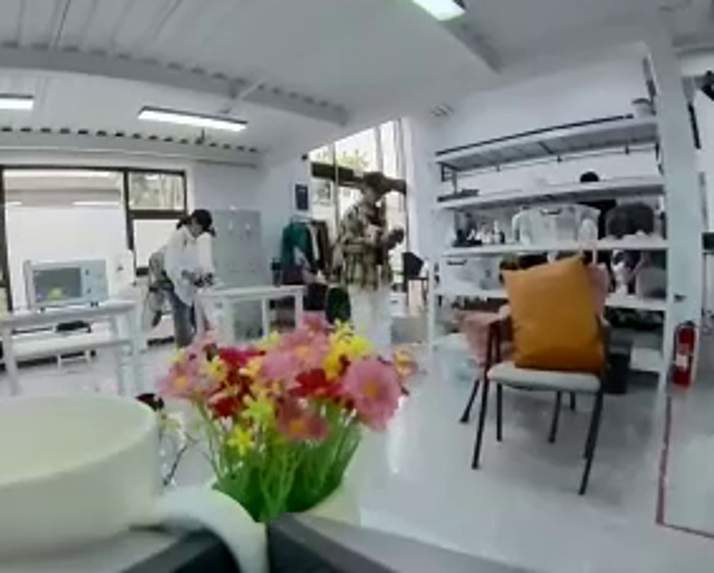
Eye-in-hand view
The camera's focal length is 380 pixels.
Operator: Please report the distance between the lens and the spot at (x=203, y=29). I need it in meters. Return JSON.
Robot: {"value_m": 2.64}
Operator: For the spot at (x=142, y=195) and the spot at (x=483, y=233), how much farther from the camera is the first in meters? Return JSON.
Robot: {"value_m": 0.87}
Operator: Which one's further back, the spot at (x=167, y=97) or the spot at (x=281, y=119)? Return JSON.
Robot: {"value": "spot at (x=281, y=119)"}
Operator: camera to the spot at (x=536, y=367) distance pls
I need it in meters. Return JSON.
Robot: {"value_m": 1.61}
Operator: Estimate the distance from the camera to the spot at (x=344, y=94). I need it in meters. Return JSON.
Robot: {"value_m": 4.27}
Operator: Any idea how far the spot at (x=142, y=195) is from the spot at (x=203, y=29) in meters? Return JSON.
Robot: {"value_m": 2.96}
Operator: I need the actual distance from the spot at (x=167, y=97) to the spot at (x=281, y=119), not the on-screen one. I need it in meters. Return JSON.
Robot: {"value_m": 1.52}
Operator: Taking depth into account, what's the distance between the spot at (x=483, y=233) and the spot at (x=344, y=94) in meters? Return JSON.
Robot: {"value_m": 2.17}
